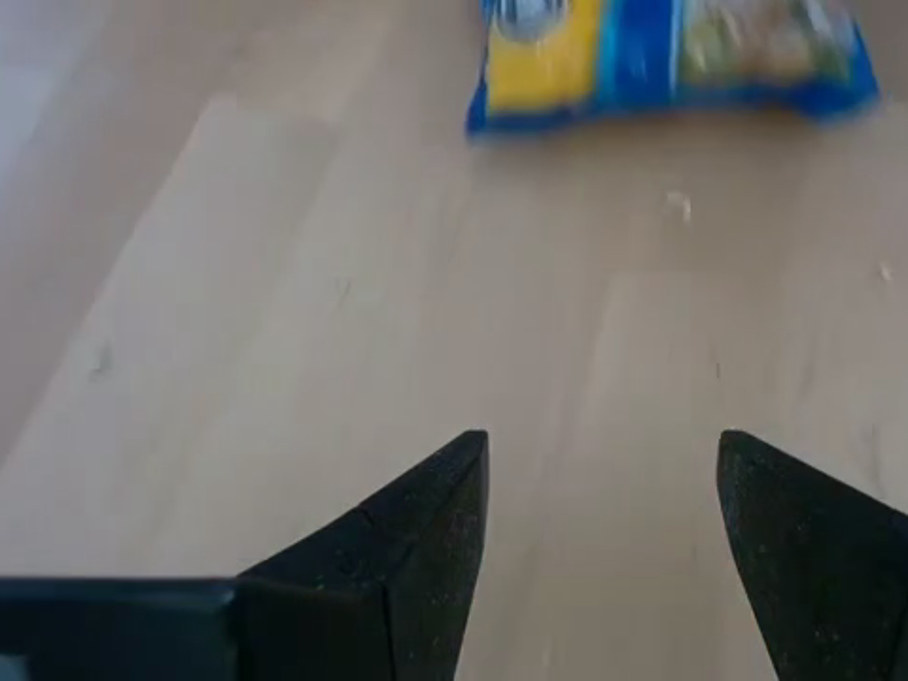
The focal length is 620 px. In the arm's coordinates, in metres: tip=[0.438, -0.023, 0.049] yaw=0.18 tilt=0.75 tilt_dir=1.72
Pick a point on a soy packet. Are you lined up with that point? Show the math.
Soy packet: pixel (670, 46)
Going straight down, the gripper lands at: (580, 500)
Error right in the image ≈ 0.026 m
Error up in the image ≈ 0.123 m
Image right, in the arm's axes = (cos(yaw), sin(yaw)) = (cos(0.18), sin(0.18)) = (0.984, 0.179)
Image up, in the arm's axes = (-sin(yaw), cos(yaw)) = (-0.179, 0.984)
Move = error right * image right + error up * image up = 0.026 * (0.984, 0.179) + 0.123 * (-0.179, 0.984) = (0.004, 0.126) m
New position = tip + move = (0.438, -0.023) + (0.004, 0.126) = (0.442, 0.103) m
Distance to move = sqrt(0.004^2 + 0.126^2) = 0.126 m
Lined up (within 0.02 m)? 0.126 >= 0.02, so no
